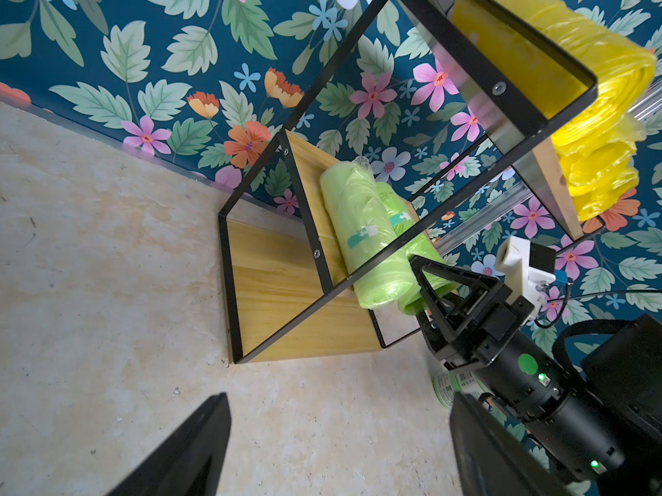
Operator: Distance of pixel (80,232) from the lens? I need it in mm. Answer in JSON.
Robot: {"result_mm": 305}
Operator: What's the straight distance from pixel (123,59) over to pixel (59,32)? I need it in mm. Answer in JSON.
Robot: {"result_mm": 55}
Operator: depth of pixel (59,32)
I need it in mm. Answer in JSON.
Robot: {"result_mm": 317}
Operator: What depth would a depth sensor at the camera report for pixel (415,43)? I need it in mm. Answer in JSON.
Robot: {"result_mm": 401}
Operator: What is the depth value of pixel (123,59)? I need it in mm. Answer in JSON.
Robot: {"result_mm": 348}
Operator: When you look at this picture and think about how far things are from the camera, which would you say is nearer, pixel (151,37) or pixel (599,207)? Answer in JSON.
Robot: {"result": "pixel (599,207)"}
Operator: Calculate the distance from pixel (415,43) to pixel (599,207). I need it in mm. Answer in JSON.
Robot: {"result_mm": 309}
